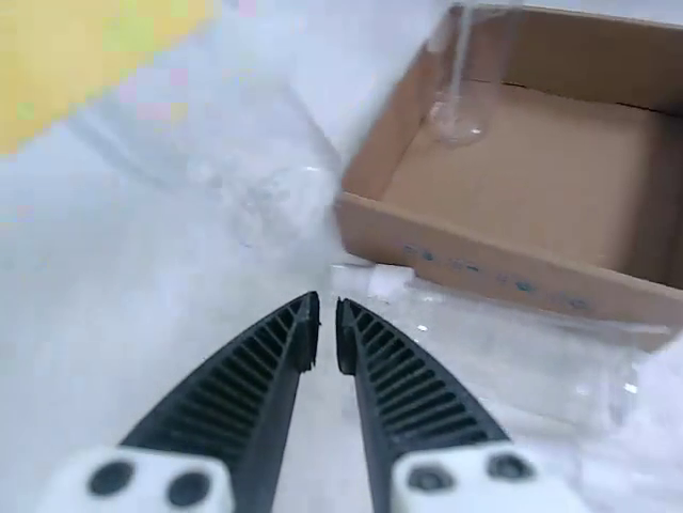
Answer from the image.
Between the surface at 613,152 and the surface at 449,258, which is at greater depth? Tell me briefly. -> That would be the surface at 613,152.
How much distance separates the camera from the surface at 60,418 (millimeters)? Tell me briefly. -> It's roughly 243 mm from the lens.
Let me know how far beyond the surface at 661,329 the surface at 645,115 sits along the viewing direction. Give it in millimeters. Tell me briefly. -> Around 106 mm deeper.
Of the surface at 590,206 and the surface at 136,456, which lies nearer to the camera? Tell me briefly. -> That's the surface at 136,456.
